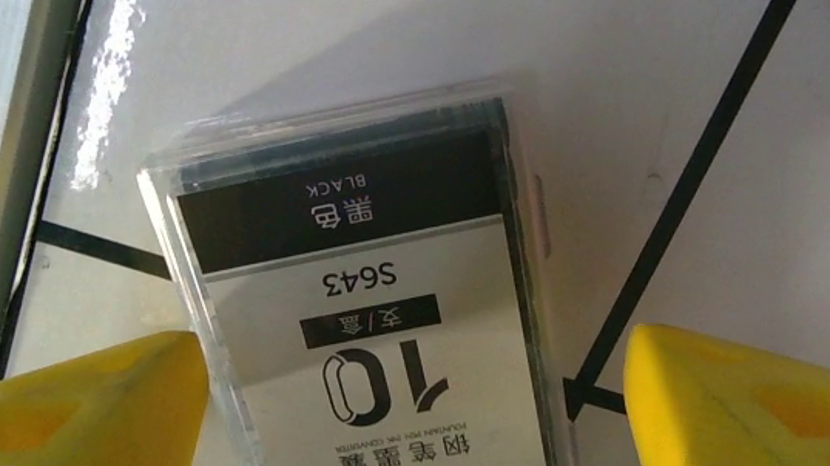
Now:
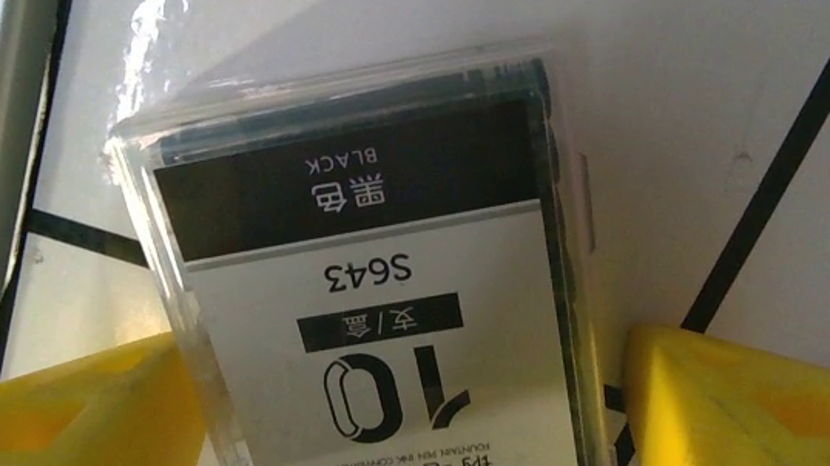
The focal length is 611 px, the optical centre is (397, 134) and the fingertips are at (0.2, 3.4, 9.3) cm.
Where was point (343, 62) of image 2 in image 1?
[335, 100]
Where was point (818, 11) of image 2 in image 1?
[711, 59]
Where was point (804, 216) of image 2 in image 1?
[704, 225]
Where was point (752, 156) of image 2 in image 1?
[661, 175]
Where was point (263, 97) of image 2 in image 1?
[269, 134]
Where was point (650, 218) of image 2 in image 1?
[584, 227]
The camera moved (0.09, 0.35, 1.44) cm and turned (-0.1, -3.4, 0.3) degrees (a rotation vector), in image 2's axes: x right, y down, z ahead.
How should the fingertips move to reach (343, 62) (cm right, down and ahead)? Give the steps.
In image 1: (335, 100)
Lens distortion: small
With the camera's turn undone = (335, 100) rotated by (0.1, 3.4, -0.3) degrees = (371, 99)
Parallax in y = 99 − 62 = 37 px
Pixels from centre = 99 − 134 = -35 px
Depth = (focal length × move down − pixels from centre × move ahead) / parallax = (611 × 0.35 − (-35) × 1.44) / 37 = (213.85 − (-50.4)) / 37 = 264.25 / 37 = 7.1 cm
Right of the camera = (x − centre x) × depth / focal length = (343 − 397) × 7.1 / 611 = -0.6 cm
Down from the camera = (y − centre y) × depth / focal length = (62 − 134) × 7.1 / 611 = -0.8 cm
Offset = (right, down, depth) − fingertips = (-0.6, -0.8, 7.1) − (0.2, 3.4, 9.3) = (-0.8, -4.2, -2.2) cm
Would the fingertips close on that exact spot? no
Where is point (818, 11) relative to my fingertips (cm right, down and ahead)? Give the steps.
In image 1: (711, 59)
Lens distortion: small
With the camera's turn undone = (711, 59) rotated by (0.1, 3.4, -0.3) degrees = (758, 54)
Parallax in x = 758 − 818 = -60 px
Pixels from centre = 758 − 397 = 361 px
Depth = (focal length × move right − pixels from centre × move ahead) / parallax = (611 × 0.09 − 361 × 1.44) / (-60) = (54.99 − 519.84) / (-60) = -464.85 / (-60) = 7.7 cm
Right of the camera = (x − centre x) × depth / focal length = (818 − 397) × 7.7 / 611 = 5.3 cm
Down from the camera = (y − centre y) × depth / focal length = (11 − 134) × 7.7 / 611 = -1.6 cm
Offset = (right, down, depth) − fingertips = (5.3, -1.6, 7.7) − (0.2, 3.4, 9.3) = (5.1, -5.0, -1.6) cm
Would the fingertips close on that exact spot? no
